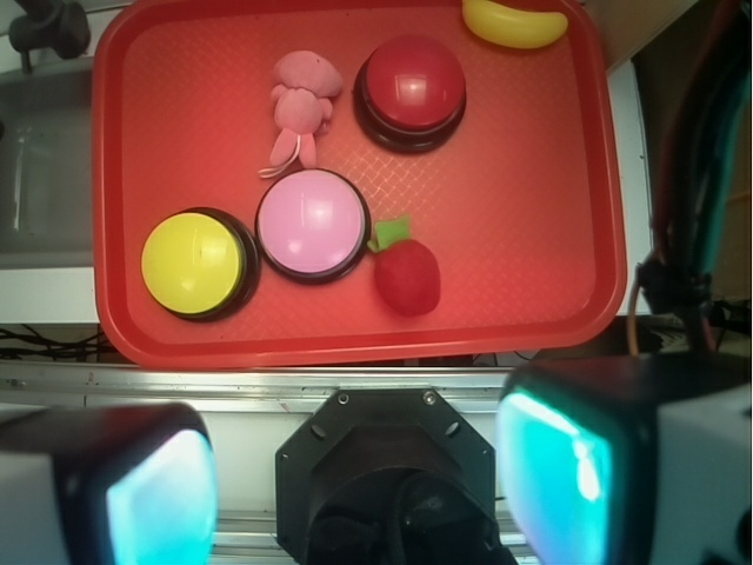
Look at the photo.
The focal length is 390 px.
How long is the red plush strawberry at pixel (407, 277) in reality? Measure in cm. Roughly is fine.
Approximately 7 cm.
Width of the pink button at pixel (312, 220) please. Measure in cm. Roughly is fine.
Approximately 8 cm.
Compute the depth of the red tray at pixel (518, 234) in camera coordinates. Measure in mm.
Approximately 298 mm.
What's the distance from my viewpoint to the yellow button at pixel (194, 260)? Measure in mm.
Approximately 263 mm.
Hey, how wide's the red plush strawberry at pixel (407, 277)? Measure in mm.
Approximately 43 mm.
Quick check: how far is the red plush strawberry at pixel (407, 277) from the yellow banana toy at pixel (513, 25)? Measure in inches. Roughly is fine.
Approximately 8 in.
